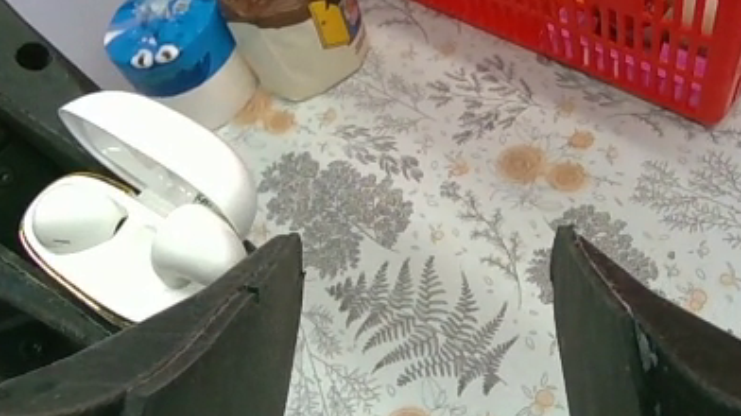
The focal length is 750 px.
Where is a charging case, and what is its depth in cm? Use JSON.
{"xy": [174, 161], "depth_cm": 14.7}
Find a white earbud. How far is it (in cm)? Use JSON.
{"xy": [195, 246], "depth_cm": 14.3}
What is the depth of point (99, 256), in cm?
15.2
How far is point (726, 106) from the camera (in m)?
0.58
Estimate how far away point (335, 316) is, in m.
0.58
